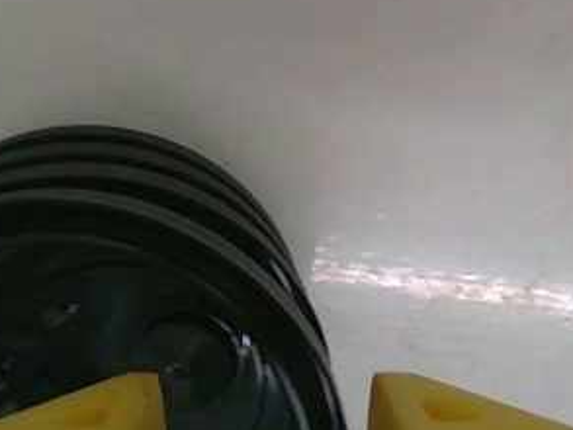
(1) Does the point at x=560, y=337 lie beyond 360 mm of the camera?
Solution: no
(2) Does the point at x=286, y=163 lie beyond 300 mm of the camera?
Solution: no
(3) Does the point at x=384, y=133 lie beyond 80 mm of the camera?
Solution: yes
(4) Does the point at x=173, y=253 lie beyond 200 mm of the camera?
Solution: no
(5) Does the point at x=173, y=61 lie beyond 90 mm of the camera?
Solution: yes
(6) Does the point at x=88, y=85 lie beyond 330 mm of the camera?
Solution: no
